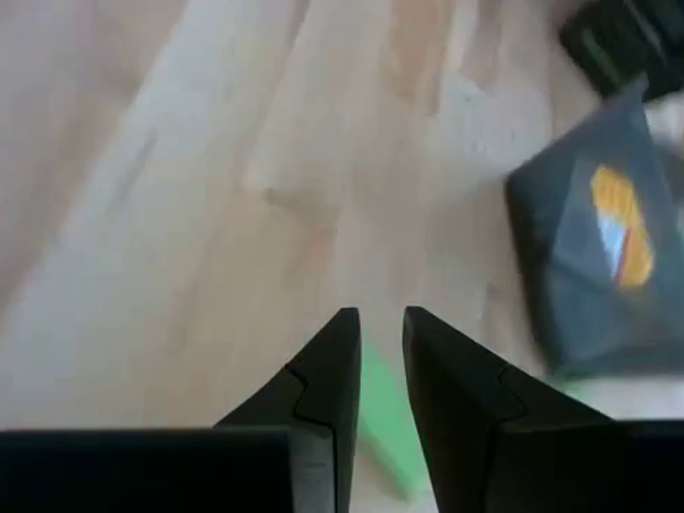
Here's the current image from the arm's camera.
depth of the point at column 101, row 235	0.145m
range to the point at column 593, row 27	0.346m
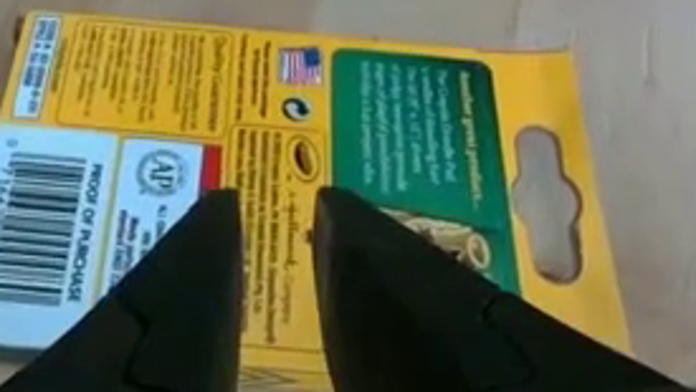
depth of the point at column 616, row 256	0.173m
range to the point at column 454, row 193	0.159m
